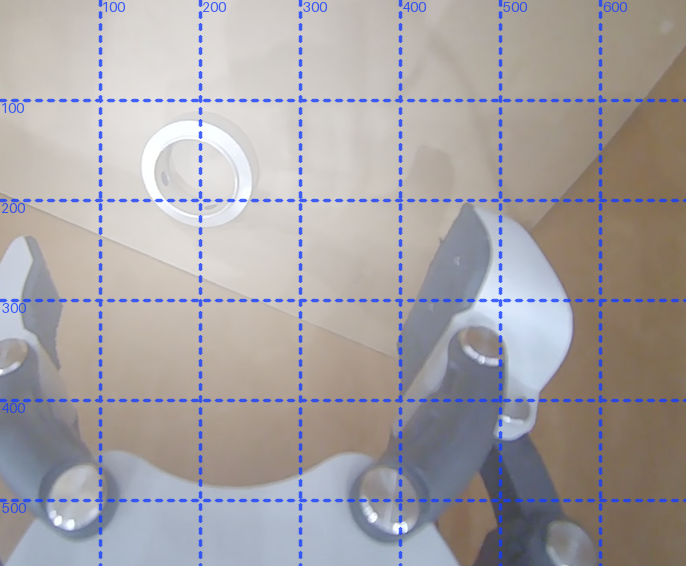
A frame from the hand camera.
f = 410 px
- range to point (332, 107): 16 cm
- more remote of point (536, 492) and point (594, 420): Point (594, 420)
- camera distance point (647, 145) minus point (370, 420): -5 cm
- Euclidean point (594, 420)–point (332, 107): 13 cm
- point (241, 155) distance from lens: 16 cm
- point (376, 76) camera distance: 15 cm
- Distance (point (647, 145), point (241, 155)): 14 cm
